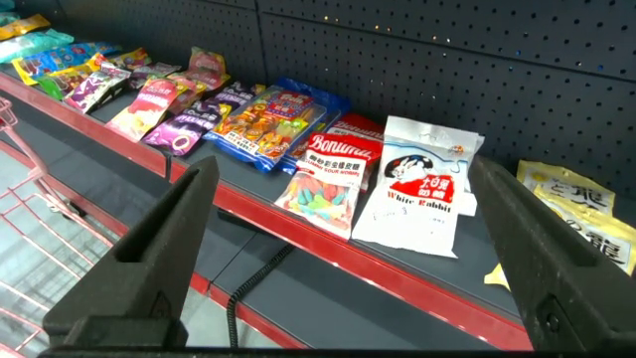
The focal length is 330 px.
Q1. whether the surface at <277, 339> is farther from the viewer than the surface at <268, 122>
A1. yes

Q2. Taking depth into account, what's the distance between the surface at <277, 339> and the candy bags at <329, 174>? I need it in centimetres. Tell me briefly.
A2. Somewhere around 49.6 cm.

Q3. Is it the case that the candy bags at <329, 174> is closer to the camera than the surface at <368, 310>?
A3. yes

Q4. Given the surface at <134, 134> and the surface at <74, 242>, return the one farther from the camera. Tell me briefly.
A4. The surface at <74, 242> is further.

